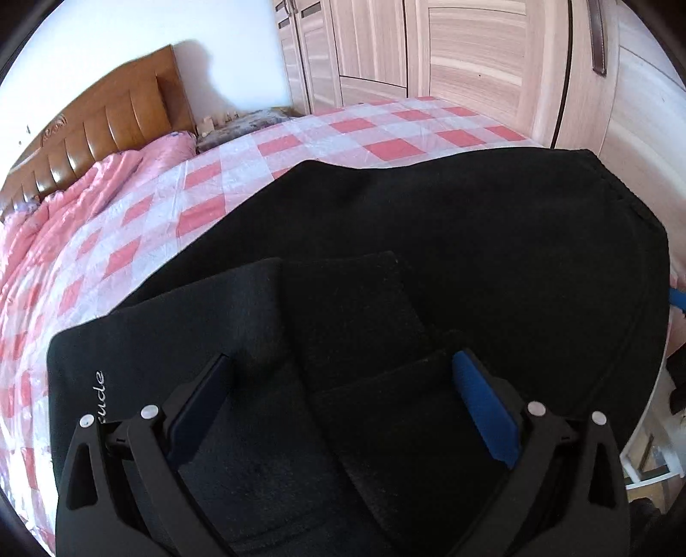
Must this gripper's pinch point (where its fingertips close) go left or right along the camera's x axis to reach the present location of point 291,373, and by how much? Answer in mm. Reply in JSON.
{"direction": "left", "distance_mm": 21}

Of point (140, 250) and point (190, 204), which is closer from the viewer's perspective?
point (140, 250)

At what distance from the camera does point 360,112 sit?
38.8 centimetres

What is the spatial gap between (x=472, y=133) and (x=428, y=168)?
0.20m

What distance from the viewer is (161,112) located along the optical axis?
0.95 meters

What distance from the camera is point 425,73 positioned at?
17.50 inches

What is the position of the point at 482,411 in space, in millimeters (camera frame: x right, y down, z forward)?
(50, 46, 77)

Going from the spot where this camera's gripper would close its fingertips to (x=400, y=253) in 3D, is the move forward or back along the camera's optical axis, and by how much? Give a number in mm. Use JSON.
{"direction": "forward", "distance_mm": 27}

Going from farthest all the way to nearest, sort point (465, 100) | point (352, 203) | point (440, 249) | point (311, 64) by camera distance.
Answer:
point (311, 64) > point (465, 100) > point (352, 203) > point (440, 249)

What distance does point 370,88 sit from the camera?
658 mm

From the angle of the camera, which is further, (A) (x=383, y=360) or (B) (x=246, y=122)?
(B) (x=246, y=122)

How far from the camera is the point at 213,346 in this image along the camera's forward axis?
0.11 m

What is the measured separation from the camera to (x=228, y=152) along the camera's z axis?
0.34 meters

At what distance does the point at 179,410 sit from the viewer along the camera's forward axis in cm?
6.7

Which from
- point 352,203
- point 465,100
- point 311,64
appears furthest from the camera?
point 311,64

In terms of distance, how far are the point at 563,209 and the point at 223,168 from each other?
0.39 m

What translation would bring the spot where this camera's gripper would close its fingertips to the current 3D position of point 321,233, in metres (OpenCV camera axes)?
(-0.013, -0.067, 0.041)

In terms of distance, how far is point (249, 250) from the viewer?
0.17 meters

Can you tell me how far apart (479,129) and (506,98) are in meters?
0.12

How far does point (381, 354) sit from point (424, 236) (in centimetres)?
8.9

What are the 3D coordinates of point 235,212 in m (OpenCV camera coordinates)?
(-0.079, -0.052, 0.182)

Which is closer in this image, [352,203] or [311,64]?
[352,203]

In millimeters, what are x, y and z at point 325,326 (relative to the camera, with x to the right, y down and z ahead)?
(-7, 19, 113)

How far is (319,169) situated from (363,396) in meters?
0.17

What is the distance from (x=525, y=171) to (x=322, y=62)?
103.5cm

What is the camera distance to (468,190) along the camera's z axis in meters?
0.19

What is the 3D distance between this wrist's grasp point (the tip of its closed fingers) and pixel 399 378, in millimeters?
36
